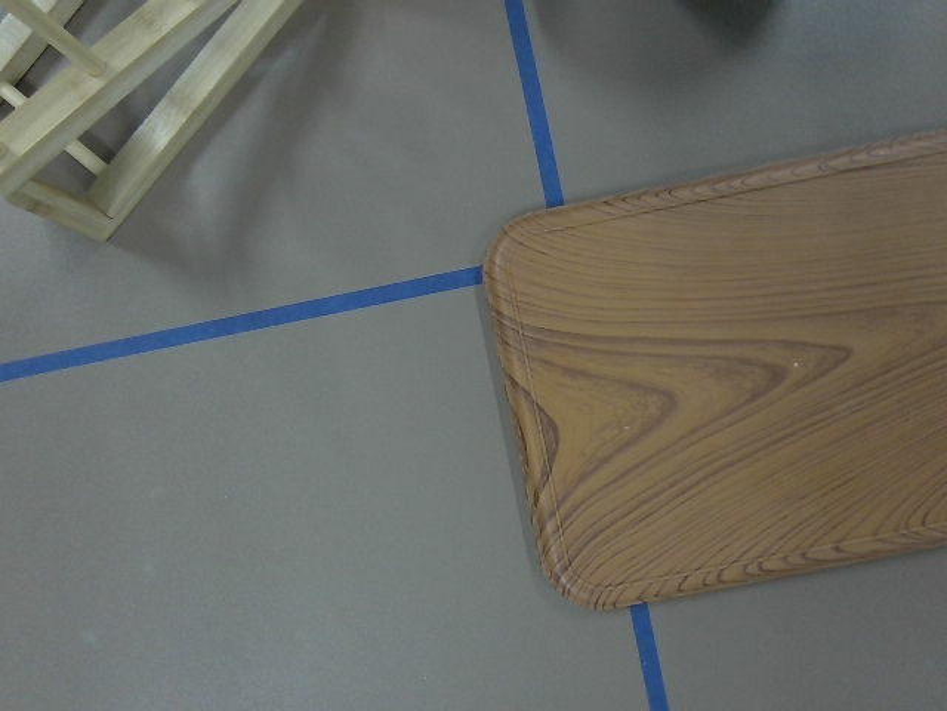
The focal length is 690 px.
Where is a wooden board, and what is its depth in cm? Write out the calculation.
Pixel: (740, 385)
Edge pixels: (709, 179), (787, 576)
Size in pixels = sqrt((787 - 709)**2 + (576 - 179)**2) = 405 px
Actual size ~ 21.0 cm
Distance from the camera = focal length * actual size / size in pixels = 690 * 21.0 / 405 = 35.8 cm
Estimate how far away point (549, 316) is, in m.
0.362
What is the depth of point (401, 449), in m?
0.375
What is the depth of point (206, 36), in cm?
38.5
